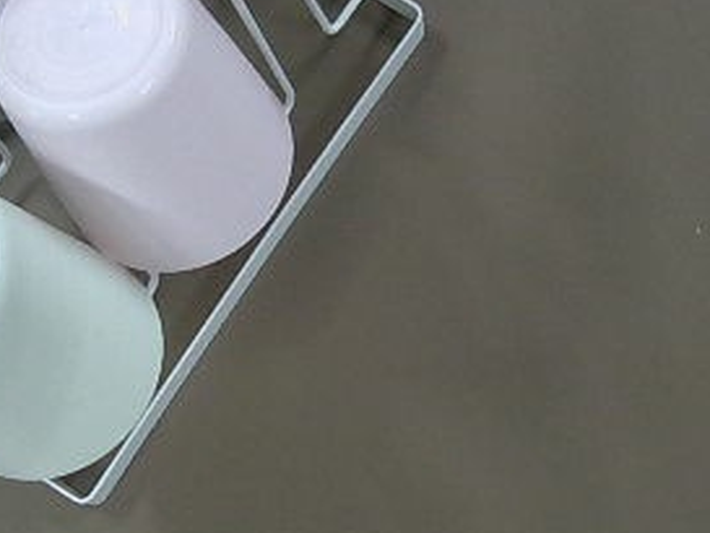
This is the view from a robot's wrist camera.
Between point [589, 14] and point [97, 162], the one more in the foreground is point [97, 162].
